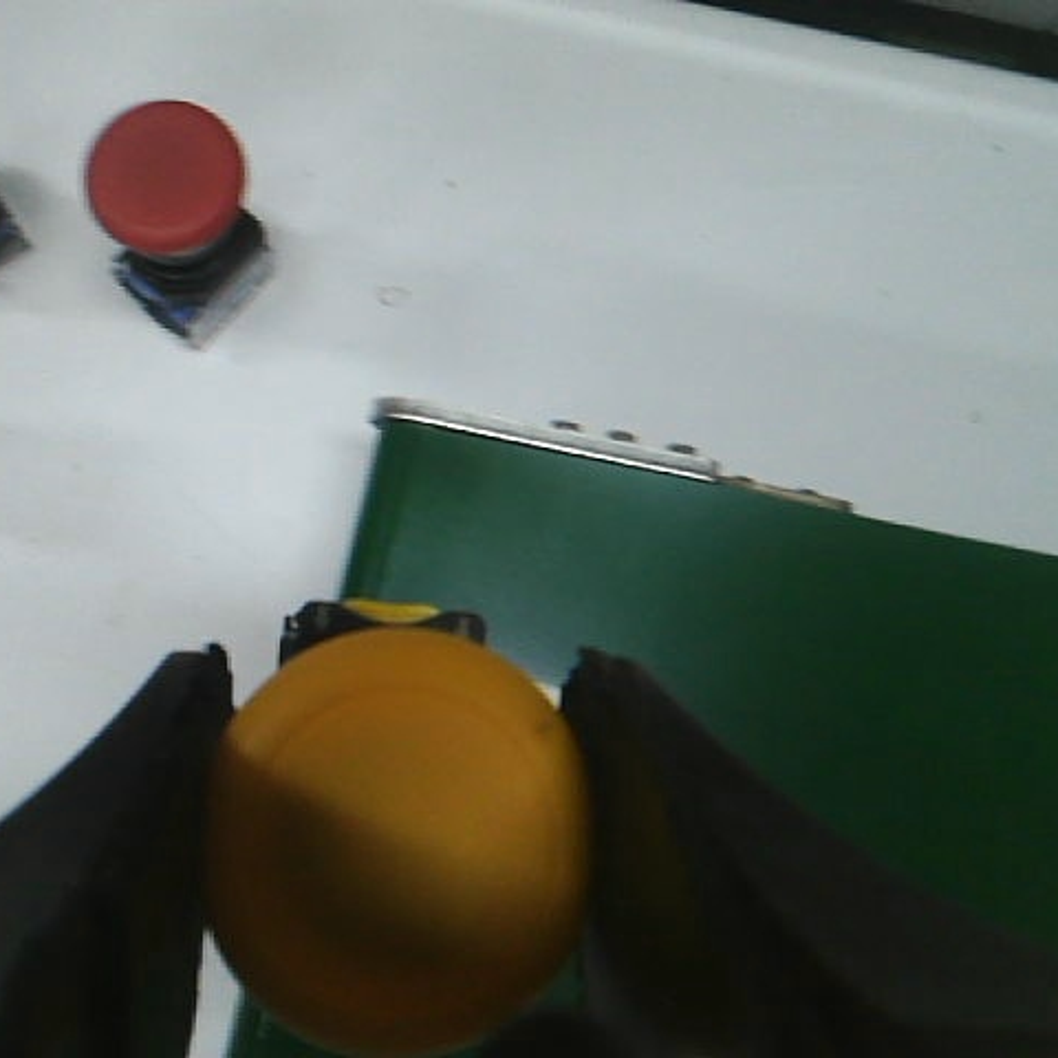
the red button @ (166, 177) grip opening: 3.6 cm
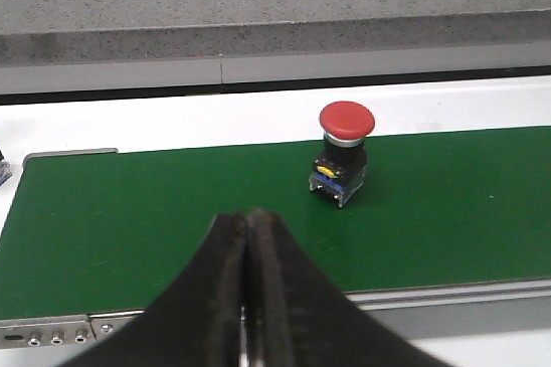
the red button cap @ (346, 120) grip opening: 3.8 cm
